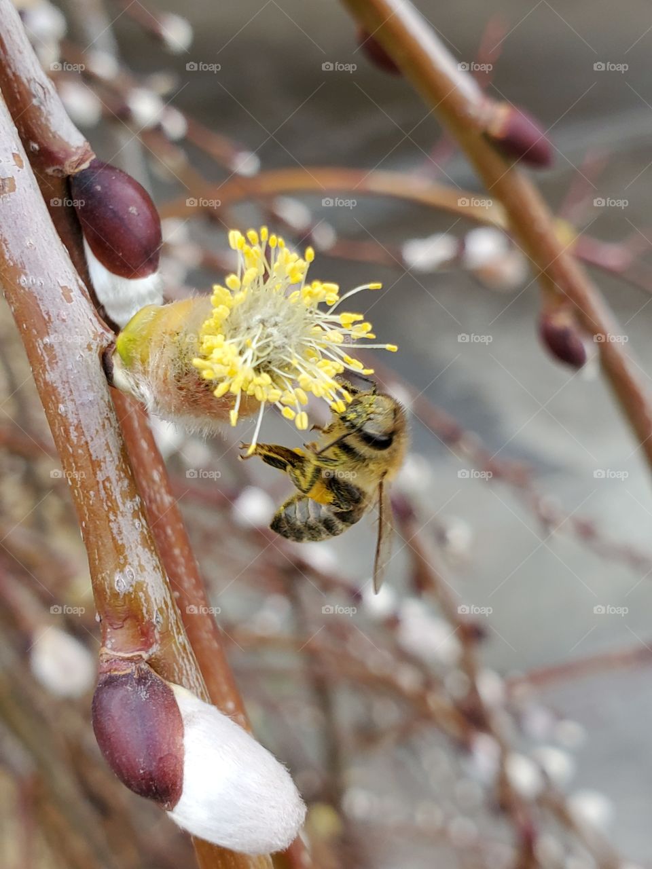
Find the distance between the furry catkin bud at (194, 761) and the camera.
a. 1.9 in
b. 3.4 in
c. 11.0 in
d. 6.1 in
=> b.
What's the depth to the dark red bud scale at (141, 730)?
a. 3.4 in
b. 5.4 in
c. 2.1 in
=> a.
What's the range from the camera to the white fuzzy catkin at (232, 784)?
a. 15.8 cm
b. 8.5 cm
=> b.
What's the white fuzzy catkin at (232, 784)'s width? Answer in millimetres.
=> 8 mm
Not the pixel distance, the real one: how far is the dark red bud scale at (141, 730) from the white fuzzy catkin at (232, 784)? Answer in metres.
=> 0.008 m
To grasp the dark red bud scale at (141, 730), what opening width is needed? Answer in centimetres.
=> 0.6 cm
